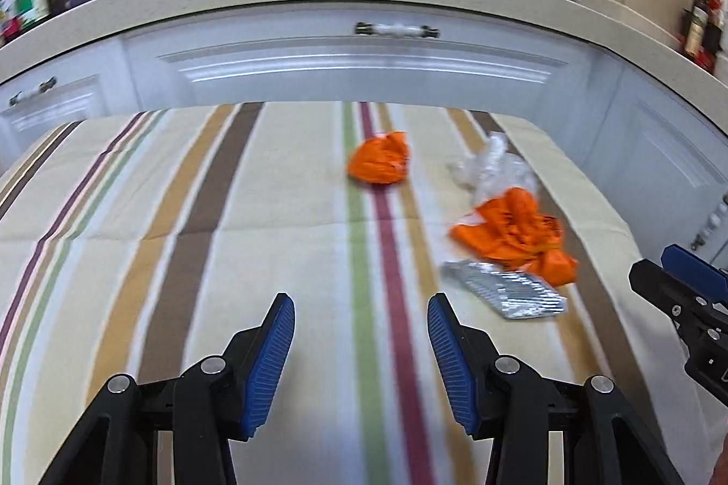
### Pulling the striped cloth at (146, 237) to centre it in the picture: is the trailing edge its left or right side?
left

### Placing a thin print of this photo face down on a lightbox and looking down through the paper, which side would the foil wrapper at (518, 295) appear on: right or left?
left

